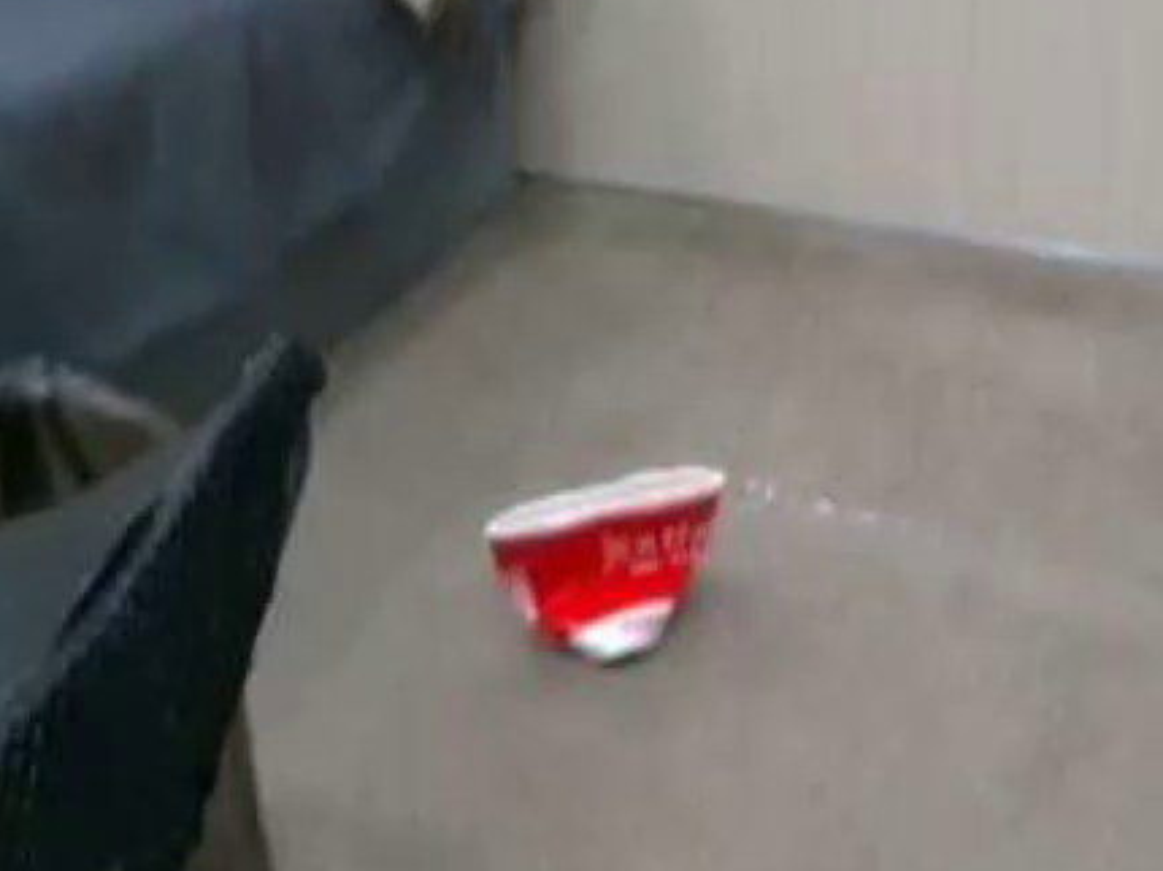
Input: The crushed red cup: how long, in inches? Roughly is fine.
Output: 5 in.
